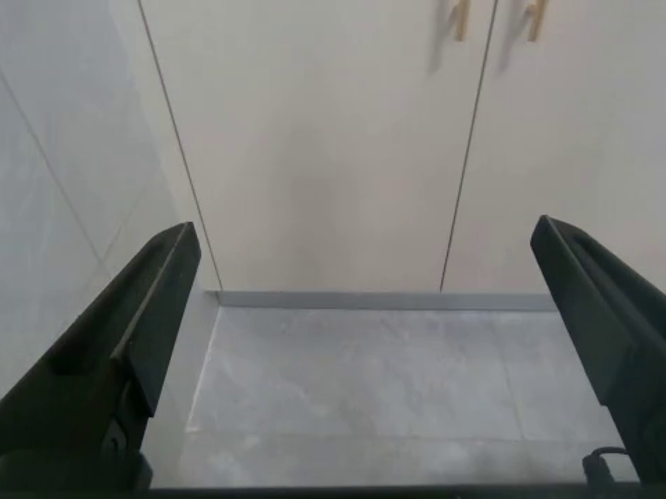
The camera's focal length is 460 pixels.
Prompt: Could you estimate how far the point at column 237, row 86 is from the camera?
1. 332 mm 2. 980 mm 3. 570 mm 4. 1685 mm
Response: 3. 570 mm

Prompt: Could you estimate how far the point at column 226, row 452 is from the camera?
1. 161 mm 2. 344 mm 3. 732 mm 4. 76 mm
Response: 3. 732 mm

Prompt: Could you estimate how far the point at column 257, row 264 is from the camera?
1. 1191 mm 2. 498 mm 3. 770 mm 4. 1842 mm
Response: 3. 770 mm

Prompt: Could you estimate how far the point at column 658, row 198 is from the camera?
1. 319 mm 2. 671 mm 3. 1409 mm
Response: 2. 671 mm

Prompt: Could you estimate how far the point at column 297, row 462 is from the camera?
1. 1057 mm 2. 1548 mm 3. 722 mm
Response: 3. 722 mm

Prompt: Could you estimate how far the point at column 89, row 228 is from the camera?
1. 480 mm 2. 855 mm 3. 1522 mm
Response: 1. 480 mm

